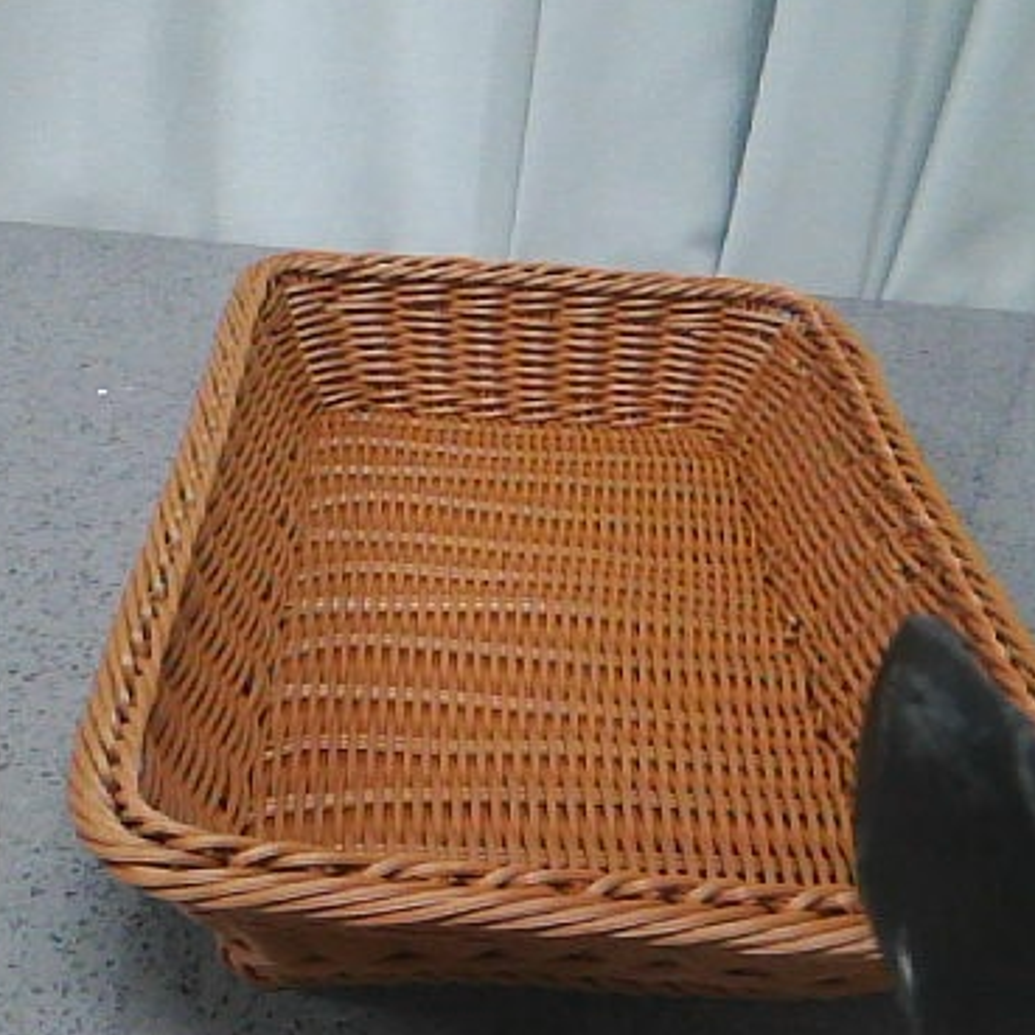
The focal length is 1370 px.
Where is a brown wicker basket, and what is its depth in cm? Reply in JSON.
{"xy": [528, 573], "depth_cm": 47.3}
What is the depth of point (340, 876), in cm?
28.0
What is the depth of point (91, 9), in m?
0.675
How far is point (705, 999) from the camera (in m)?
0.341
